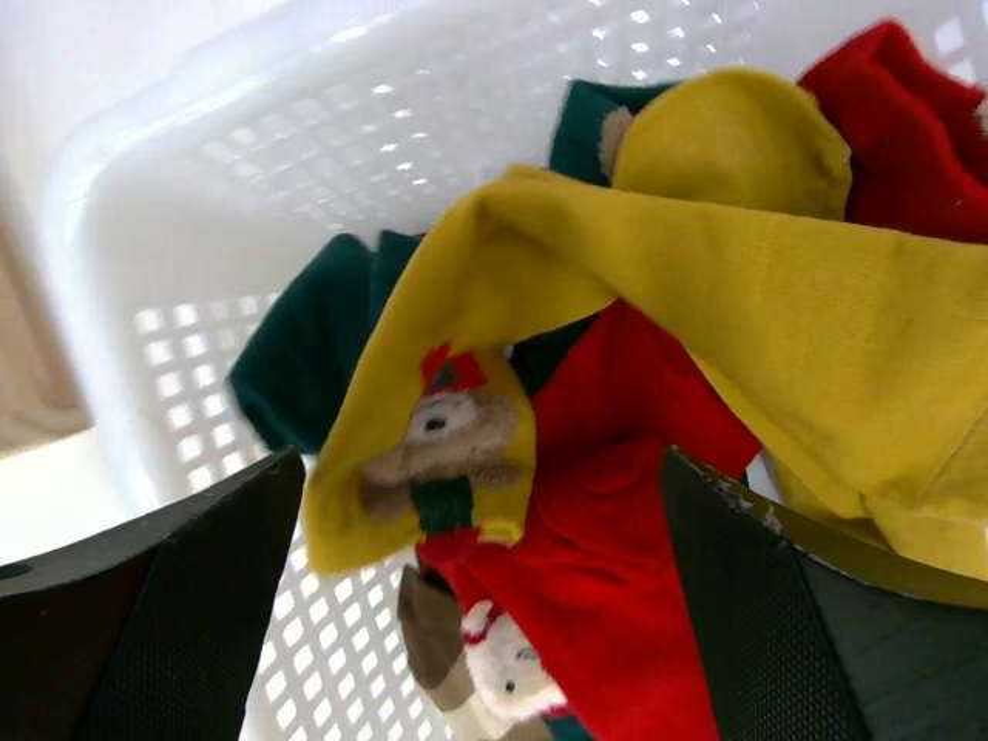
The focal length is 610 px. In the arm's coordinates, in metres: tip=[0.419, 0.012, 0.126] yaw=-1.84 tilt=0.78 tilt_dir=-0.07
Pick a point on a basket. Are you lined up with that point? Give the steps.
Basket: pixel (155, 139)
Spot straight below the gripper: (502, 430)
Gap right in the picture ≈ -0.093 m
Gap up in the picture ≈ 0.082 m
Picture right, in the arm's axes = (cos(yaw), sin(yaw)) = (cos(-1.84), sin(-1.84)) = (-0.266, -0.964)
Picture up, in the arm's axes = (-sin(yaw), cos(yaw)) = (0.964, -0.266)
Move = gap right × picture right + gap up × picture up = -0.093 × (-0.266, -0.964) + 0.082 × (0.964, -0.266) = (0.104, 0.068) m
Goal = tip + move = (0.419, 0.012) + (0.104, 0.068) = (0.523, 0.080) m
Length of the move = √(0.104² + 0.068²) = 0.124 m
Lined up (within 0.02 m)? 0.124 ≥ 0.02, so no
